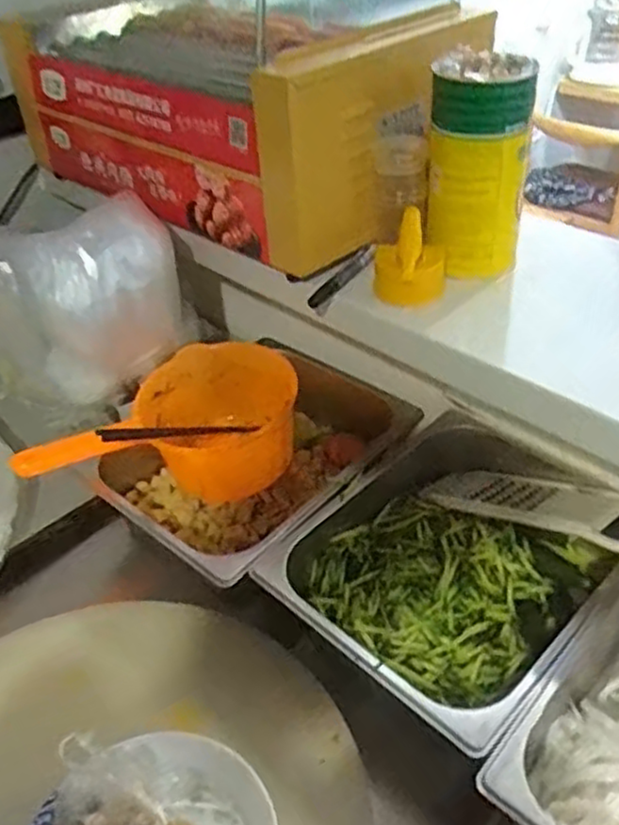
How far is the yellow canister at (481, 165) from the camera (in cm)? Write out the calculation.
Endpoints: (487, 51), (463, 280)
True size ≈ 23.2 cm
Size in pixels = √((487 − 463)² + (280 − 51)²) = 230 px
Focal length ≈ 730 px
Distance = focal length × true size / size in pixels = 730 × 23.2 / 230 = 73.6 cm
